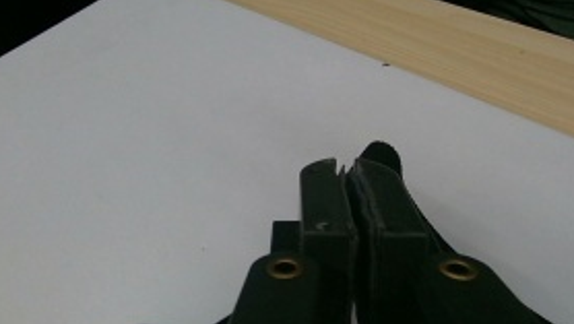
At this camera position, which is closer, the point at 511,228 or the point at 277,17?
the point at 511,228

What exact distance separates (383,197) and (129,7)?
0.270 m

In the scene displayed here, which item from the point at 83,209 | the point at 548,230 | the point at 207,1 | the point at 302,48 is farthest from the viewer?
the point at 207,1

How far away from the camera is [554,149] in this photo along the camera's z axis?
7.02 inches

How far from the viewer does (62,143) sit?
8.75 inches

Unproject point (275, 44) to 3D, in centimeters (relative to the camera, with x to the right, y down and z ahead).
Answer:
(-0.6, -6.6, 25.1)

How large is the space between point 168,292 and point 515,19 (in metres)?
1.444

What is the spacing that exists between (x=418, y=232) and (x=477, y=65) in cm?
20.6

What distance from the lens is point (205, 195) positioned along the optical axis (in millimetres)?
188

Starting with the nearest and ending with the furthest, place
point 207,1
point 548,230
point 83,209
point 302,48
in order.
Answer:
point 548,230 < point 83,209 < point 302,48 < point 207,1

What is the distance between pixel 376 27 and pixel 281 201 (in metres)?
0.158

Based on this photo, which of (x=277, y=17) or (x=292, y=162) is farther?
(x=277, y=17)

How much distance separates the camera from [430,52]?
0.862ft

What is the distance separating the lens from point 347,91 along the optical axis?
0.714ft

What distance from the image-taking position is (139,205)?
19.0 cm

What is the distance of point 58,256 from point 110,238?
2.1 centimetres

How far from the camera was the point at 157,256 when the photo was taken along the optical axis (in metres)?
0.172

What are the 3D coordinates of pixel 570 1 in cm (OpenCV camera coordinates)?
(86.5, -49.1, 133.6)

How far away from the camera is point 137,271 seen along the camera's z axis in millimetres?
169

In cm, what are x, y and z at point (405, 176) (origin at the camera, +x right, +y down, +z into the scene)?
(4.8, 0.6, 18.0)

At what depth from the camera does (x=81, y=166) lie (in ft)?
0.688

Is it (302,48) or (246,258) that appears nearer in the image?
(246,258)

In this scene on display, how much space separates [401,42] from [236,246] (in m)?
0.172
